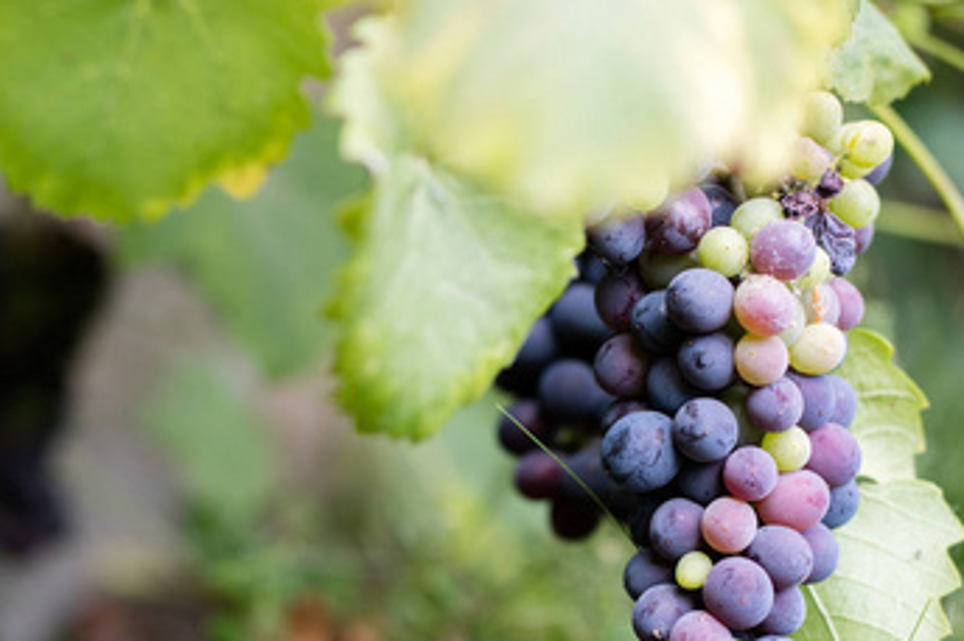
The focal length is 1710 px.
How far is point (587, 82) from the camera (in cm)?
27.0
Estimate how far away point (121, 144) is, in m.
0.389
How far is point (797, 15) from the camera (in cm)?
29.3
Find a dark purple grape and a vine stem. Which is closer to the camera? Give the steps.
Dark purple grape: pixel (640, 452), depth ≈ 35.4 cm
Vine stem: pixel (954, 208), depth ≈ 43.1 cm
Depths: 35.4 < 43.1
Closer to the camera: dark purple grape
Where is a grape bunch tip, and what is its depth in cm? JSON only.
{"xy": [710, 418], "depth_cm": 35.0}
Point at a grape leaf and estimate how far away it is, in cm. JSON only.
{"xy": [864, 617], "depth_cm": 37.2}
